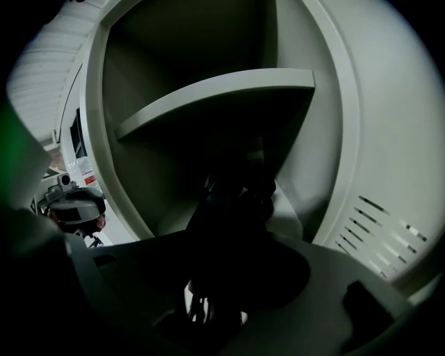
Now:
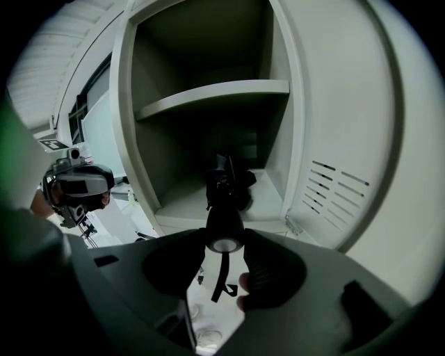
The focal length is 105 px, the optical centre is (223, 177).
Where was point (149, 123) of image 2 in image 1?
[134, 140]
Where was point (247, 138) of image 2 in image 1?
[251, 145]
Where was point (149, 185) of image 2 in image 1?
[136, 218]
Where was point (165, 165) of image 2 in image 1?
[158, 186]
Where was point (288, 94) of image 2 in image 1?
[312, 88]
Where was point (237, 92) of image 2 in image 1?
[239, 88]
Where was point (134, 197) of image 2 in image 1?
hidden
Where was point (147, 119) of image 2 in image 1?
[129, 136]
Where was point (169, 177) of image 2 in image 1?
[164, 199]
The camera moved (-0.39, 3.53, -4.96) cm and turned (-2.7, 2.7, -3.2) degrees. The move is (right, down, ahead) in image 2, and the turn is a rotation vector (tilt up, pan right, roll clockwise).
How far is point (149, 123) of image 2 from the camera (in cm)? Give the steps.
In image 1: (134, 140)
Lens distortion: too large to triangulate
Depth ≈ 19.8 cm
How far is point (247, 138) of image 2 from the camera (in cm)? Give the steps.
In image 1: (251, 145)
Lens distortion: small
Without the rotation = (251, 145) rotated by (2.7, -2.7, 3.2) degrees = (248, 141)
Shift in y = 141 - 138 = 3 px, too small to triangulate
Depth ≈ 48.3 cm
